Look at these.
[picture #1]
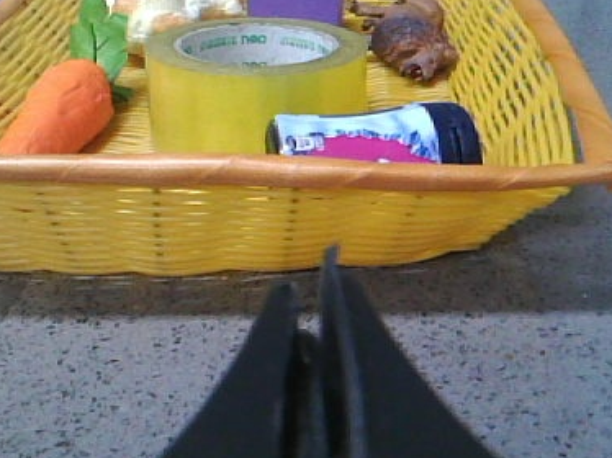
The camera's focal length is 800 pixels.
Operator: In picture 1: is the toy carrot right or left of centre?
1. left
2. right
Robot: 1
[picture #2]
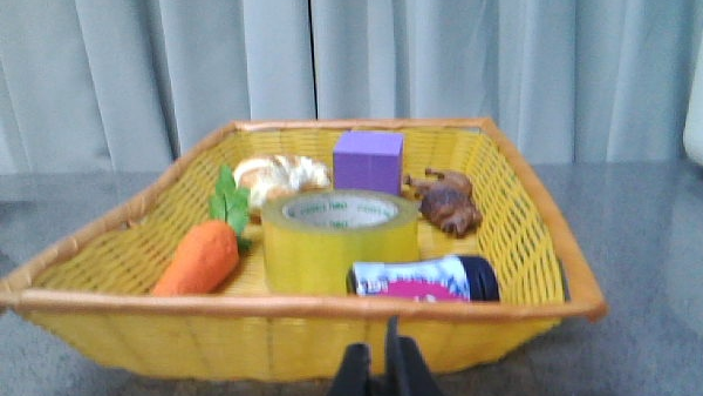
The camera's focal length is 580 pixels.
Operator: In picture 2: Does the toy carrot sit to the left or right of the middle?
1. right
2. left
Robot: 2
